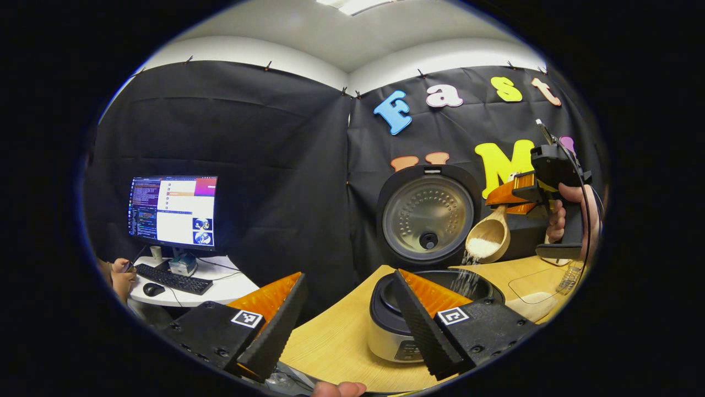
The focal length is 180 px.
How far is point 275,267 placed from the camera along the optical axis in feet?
2.607

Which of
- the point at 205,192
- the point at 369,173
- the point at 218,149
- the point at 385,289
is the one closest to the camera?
the point at 385,289

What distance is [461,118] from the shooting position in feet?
2.266

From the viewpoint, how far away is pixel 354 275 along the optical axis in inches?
40.78

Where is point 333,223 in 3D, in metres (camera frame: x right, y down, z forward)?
(-0.102, 0.151, 1.015)

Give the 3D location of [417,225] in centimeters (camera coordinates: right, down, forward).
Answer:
(13.9, 5.8, 34.4)

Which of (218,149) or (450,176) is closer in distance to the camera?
(450,176)

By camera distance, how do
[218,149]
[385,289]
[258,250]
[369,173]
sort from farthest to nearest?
[369,173], [258,250], [218,149], [385,289]

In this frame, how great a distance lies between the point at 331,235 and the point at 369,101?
111.1 cm

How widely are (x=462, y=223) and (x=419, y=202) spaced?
112 mm

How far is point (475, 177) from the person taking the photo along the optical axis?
66.4 centimetres

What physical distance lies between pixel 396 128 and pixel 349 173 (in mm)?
450

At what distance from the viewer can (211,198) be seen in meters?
0.434

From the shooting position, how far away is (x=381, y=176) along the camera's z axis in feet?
3.239

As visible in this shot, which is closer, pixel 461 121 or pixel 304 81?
pixel 461 121

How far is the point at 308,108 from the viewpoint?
3.023 feet

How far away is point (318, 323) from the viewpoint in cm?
33.1

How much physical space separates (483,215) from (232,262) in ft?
3.999

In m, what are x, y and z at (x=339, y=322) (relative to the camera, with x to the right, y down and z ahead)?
(-0.029, 0.351, 0.344)

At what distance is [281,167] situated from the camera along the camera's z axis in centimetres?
84.8

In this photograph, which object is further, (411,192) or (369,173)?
(369,173)

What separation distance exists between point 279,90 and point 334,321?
1.206 meters

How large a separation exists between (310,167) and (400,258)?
77.2 cm
